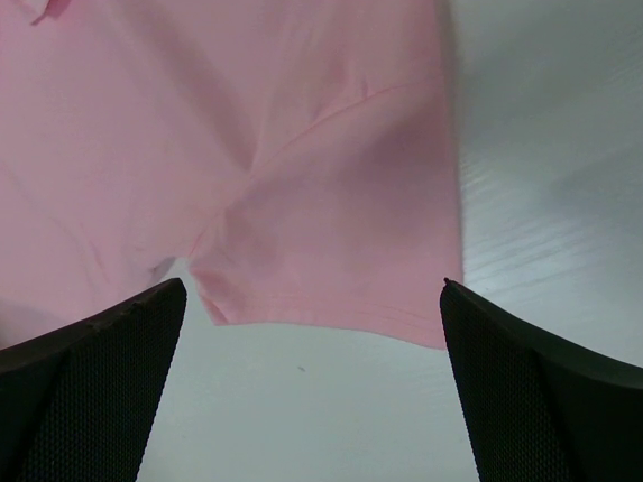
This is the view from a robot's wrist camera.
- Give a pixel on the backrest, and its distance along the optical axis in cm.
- I can't find the backrest in this picture.
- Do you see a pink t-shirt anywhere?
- Yes.
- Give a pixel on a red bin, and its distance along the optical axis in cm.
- I can't answer that: there isn't a red bin in the photo.
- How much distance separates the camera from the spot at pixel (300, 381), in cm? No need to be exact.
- 29 cm.
